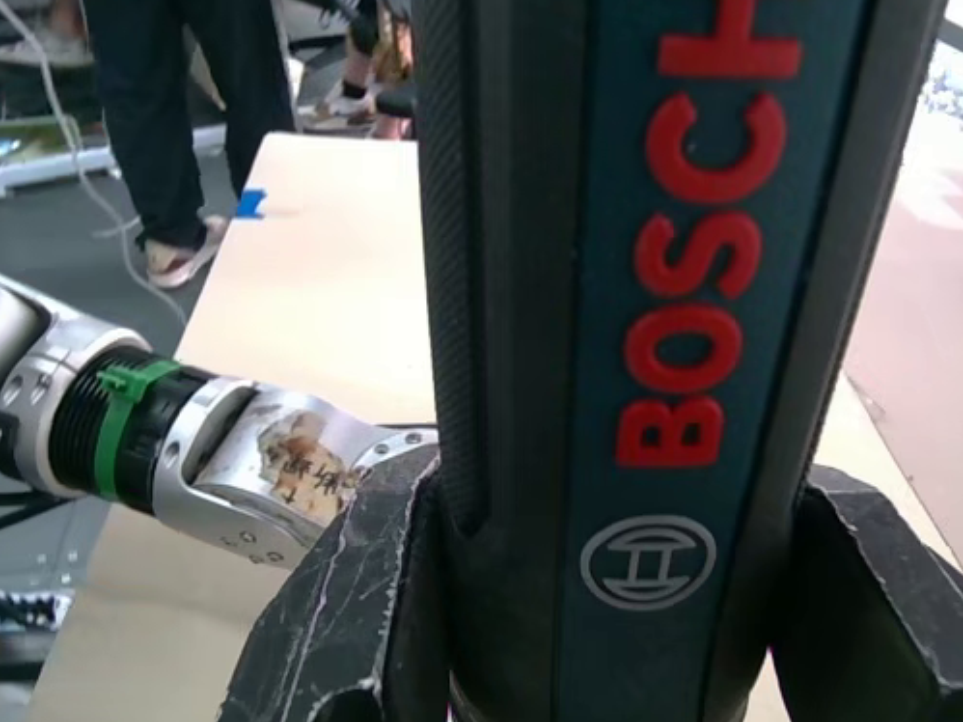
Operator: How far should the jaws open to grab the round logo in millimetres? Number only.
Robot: 12
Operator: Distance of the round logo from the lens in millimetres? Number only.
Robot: 65
